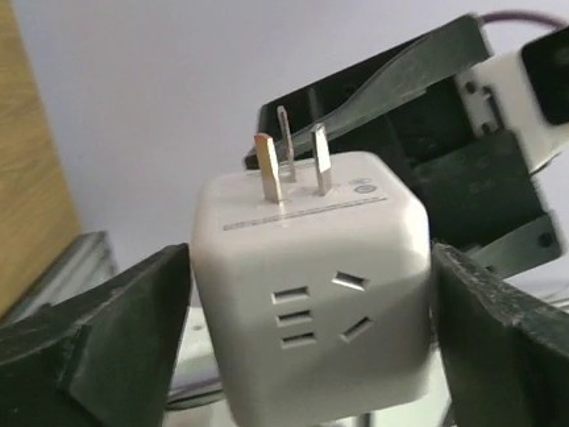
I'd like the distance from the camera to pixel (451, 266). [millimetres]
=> about 121 mm
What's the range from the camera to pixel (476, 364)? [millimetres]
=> about 101 mm
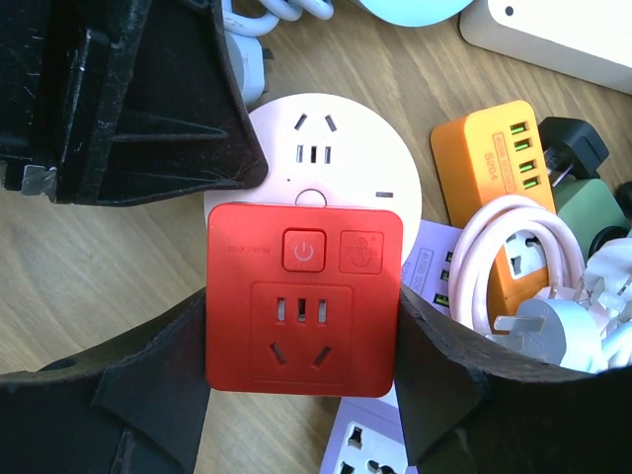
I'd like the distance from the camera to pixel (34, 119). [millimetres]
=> about 88 mm
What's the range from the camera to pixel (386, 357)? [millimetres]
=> about 118 mm
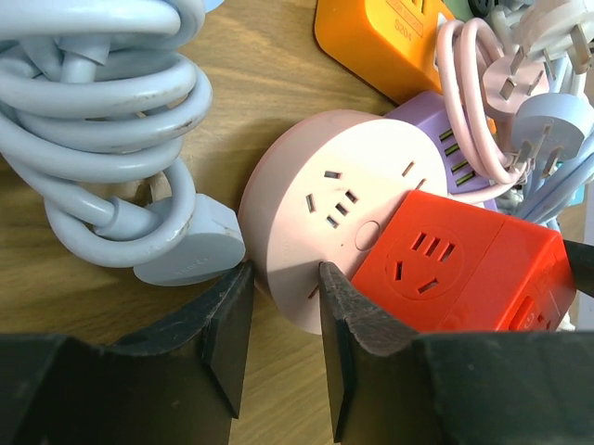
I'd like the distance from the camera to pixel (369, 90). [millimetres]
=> about 210 mm
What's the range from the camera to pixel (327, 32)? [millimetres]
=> about 172 mm
